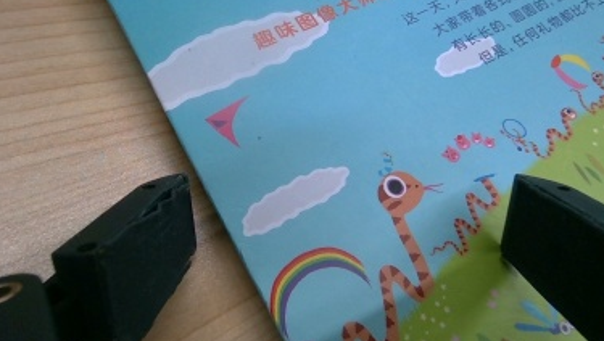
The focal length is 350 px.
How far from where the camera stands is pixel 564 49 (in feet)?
0.396

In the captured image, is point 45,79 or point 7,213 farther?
point 45,79

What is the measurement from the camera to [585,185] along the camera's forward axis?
3.84 inches

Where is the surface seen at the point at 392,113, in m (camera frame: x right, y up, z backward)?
(0.026, 0.016, -0.099)

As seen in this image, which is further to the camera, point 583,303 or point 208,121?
point 208,121

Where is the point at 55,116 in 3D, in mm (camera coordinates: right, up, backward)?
(-74, 16, -106)

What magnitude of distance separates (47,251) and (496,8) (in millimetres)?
166

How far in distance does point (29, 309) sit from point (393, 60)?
0.331 feet

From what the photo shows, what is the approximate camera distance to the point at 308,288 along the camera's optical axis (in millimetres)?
85

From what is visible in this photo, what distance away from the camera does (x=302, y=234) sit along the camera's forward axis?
0.289 ft

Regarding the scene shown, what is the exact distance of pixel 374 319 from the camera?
0.086m

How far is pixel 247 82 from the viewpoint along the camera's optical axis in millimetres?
99

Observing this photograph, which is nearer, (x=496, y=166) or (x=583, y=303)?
(x=583, y=303)

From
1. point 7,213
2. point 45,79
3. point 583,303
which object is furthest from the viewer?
point 45,79

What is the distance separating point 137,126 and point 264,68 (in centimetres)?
4.6

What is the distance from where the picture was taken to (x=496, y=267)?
88 mm

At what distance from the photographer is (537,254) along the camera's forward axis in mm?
78

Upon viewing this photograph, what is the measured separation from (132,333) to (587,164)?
0.408 feet

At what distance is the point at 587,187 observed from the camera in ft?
0.319

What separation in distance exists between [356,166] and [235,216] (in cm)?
3.4

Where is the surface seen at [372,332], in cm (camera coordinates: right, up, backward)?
(1.7, -4.0, -8.5)

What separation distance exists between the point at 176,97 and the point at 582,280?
0.103 m

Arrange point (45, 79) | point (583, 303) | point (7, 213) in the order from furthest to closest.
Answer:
point (45, 79)
point (7, 213)
point (583, 303)
